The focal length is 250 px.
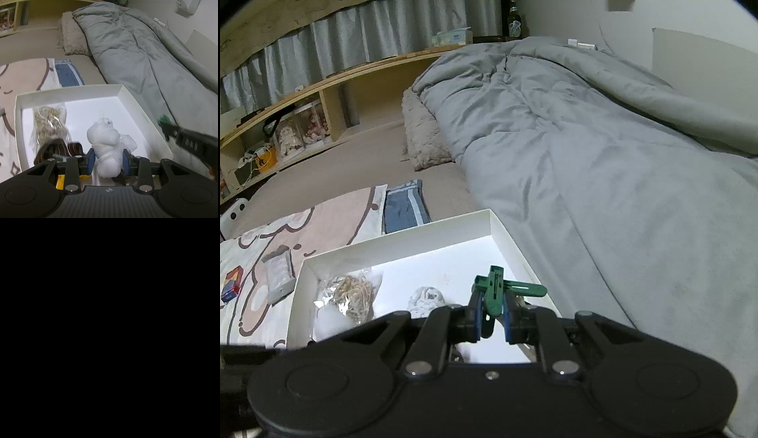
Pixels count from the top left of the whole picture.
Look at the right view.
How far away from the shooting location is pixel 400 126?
0.912 meters

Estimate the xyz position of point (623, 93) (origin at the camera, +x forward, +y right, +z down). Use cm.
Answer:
(40.8, 26.7, -29.1)

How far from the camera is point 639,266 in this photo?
188 mm

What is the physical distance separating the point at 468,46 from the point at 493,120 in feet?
1.238

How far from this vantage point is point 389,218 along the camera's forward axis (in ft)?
1.454

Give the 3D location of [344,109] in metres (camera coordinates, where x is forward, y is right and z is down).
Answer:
(0.994, -0.769, -0.638)

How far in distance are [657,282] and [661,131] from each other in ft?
0.961

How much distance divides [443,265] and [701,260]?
31.9cm

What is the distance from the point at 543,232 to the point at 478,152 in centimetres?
23.6

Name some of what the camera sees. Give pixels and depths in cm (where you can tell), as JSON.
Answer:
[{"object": "fluffy pillow", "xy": [425, 141], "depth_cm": 64.4}, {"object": "rumpled grey duvet", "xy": [573, 135], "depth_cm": 34.3}, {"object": "wooden shelf", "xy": [331, 88]}, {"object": "bed", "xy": [361, 159], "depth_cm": 75.0}]

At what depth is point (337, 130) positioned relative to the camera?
893 millimetres

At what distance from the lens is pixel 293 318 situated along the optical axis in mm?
232

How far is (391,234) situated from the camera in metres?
0.345

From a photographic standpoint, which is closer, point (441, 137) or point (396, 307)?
point (396, 307)

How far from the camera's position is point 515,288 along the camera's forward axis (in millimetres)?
134

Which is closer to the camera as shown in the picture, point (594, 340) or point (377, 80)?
point (594, 340)

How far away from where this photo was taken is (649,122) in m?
0.382

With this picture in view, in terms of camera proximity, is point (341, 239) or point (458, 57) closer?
point (341, 239)
